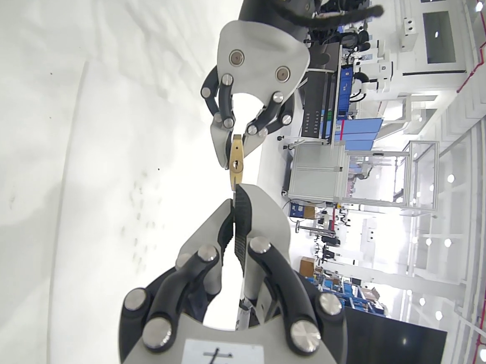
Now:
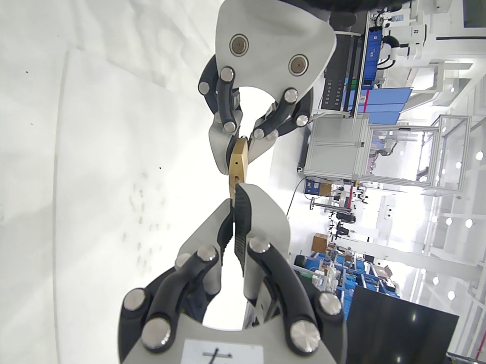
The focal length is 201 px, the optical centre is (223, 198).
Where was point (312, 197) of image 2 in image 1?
[297, 220]
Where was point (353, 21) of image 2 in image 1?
[327, 60]
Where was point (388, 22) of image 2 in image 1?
[358, 61]
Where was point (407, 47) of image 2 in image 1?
[376, 81]
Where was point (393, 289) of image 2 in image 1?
[382, 311]
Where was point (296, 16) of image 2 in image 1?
[280, 37]
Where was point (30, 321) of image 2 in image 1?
[25, 308]
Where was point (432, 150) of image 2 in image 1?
[405, 173]
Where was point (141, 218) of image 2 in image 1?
[139, 214]
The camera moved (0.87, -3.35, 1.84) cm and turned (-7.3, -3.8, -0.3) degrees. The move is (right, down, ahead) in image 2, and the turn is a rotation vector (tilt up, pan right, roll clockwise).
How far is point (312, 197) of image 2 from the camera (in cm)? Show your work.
Match in image 1: (297, 220)
Lens distortion: small
With the camera's turn undone = (297, 220) rotated by (7.3, 3.8, 0.3) degrees = (312, 195)
Shift in y = 195 - 197 = -2 px, too small to triangulate
Depth ≈ 402.6 cm
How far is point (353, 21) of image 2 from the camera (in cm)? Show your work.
Match in image 1: (327, 60)
Lens distortion: too large to triangulate
Depth ≈ 262.6 cm
